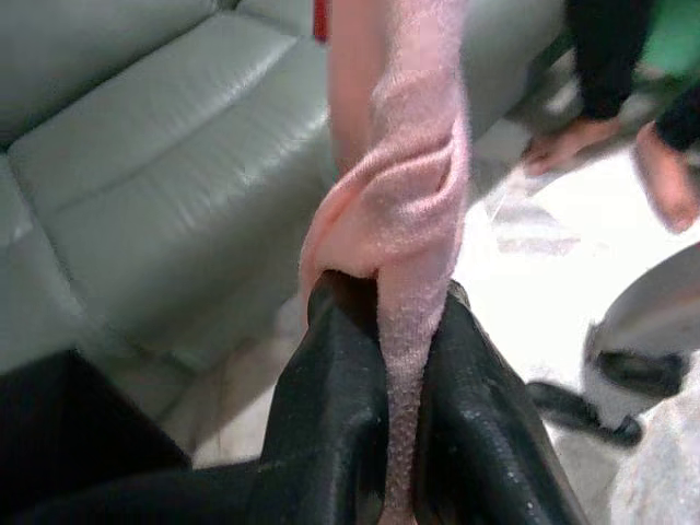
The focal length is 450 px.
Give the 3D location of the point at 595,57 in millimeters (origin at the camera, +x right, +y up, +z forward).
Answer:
(479, 399, 863)

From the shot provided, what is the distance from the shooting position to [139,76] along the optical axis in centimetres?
83.1

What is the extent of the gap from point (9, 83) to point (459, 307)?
1.04 metres

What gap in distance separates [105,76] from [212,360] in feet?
1.92

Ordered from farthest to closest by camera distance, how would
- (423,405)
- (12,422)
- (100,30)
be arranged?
1. (100,30)
2. (12,422)
3. (423,405)

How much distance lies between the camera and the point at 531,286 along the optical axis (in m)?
0.89

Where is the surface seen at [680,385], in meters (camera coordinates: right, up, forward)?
(0.351, -0.134, 0.467)

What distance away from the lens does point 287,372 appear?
6.3 centimetres

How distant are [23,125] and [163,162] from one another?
38.3 cm

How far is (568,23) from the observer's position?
863 millimetres

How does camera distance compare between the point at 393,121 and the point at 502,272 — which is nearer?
the point at 393,121

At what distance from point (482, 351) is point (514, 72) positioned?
3.232 ft

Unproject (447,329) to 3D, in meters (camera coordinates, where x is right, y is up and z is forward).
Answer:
(0.014, -0.010, 0.065)

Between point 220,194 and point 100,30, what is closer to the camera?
point 220,194

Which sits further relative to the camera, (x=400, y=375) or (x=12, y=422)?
(x=12, y=422)

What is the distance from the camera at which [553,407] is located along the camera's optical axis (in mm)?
723

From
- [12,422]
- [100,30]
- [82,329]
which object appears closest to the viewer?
[12,422]

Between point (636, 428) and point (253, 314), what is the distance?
0.66 m

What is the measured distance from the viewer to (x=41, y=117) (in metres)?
0.84

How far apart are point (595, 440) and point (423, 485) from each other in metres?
0.82

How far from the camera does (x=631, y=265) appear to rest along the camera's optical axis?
871mm

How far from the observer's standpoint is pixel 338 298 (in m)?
0.07

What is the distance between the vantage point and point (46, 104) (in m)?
0.83
